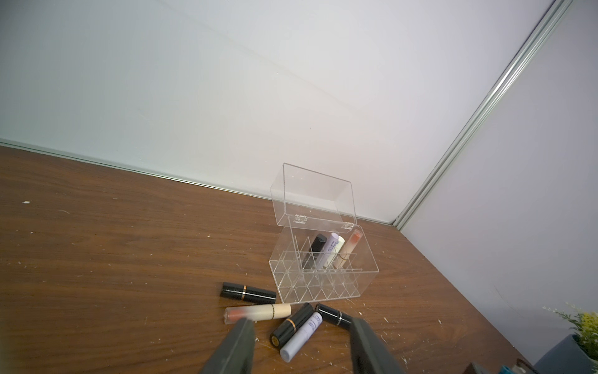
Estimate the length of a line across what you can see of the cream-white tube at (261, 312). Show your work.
True span ≈ 9.5 cm
Edges: (224, 316), (291, 309)
Span in pixels = √((291 - 224)² + (316 - 309)²) = 67 px
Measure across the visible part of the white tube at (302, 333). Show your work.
True span ≈ 8.1 cm
Edges: (282, 358), (319, 314)
Span in pixels = √((319 - 282)² + (358 - 314)²) = 57 px
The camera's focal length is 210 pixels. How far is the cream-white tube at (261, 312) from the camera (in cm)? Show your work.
Depth = focal length × true span / span in pixels = 210 × 9.5 / 67 = 29.8 cm
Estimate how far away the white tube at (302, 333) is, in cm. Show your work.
Depth = focal length × true span / span in pixels = 210 × 8.1 / 57 = 29.8 cm
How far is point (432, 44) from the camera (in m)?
0.537
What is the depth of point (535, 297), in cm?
52.1
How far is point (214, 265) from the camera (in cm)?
34.2
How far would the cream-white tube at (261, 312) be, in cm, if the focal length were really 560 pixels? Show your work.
Depth = focal length × true span / span in pixels = 560 × 9.5 / 67 = 79.4 cm
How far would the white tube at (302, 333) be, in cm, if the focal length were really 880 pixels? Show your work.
Depth = focal length × true span / span in pixels = 880 × 8.1 / 57 = 125.1 cm
